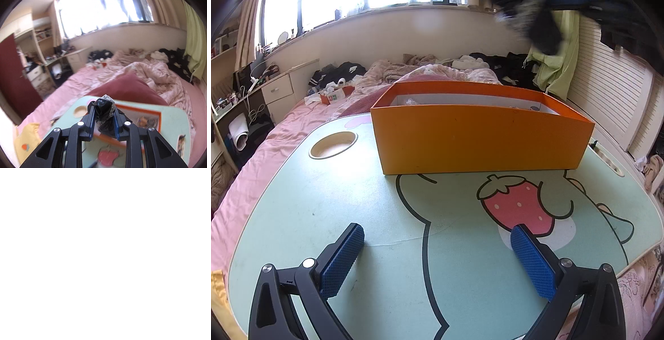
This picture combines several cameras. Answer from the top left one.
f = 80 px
Compare the depth of the bed at (80, 80) and point (59, 64). Which is farther? Answer: Point (59, 64)
Compare the depth of point (75, 66) and point (147, 49). Which is farther? Answer: Point (75, 66)
Compare the depth of point (164, 122) and point (162, 108). Which is farther? Answer: Point (162, 108)
